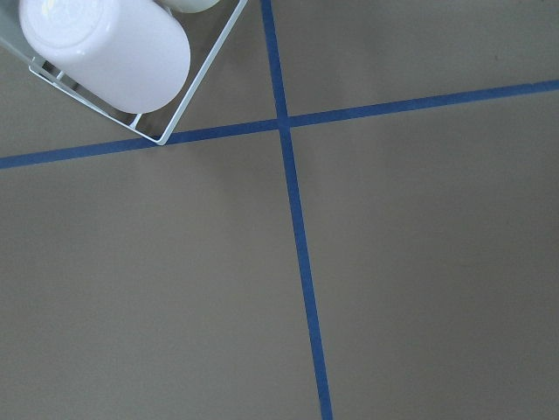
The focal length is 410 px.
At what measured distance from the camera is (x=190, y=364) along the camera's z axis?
1.182ft

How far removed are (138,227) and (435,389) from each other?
303 mm

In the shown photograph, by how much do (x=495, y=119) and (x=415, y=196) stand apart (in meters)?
0.104

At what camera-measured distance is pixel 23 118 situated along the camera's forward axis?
0.363 meters

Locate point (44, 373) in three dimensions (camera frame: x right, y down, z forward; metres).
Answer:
(-0.207, 0.142, 0.357)

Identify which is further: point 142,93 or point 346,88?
point 346,88

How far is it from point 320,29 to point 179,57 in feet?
0.533

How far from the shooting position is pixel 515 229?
0.371m

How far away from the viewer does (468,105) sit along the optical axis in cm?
37.3

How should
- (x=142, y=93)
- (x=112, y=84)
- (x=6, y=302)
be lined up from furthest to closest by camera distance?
(x=6, y=302) > (x=142, y=93) > (x=112, y=84)

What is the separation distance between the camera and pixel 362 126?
1.214 ft

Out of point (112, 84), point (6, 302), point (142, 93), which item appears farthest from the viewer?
point (6, 302)

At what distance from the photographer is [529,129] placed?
37.4 cm

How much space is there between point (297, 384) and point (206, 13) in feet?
1.126

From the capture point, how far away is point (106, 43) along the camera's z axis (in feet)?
0.684

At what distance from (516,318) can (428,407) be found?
0.113m

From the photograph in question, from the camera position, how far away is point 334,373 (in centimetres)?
36.3

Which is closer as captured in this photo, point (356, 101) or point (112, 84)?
point (112, 84)

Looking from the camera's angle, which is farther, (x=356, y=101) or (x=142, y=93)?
(x=356, y=101)

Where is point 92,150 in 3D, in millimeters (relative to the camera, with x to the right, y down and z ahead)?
(-168, -55, 363)

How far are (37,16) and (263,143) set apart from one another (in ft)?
0.654

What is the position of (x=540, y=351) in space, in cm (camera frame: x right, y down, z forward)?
(23.7, 12.6, 36.8)

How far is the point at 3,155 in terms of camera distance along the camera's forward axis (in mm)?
362
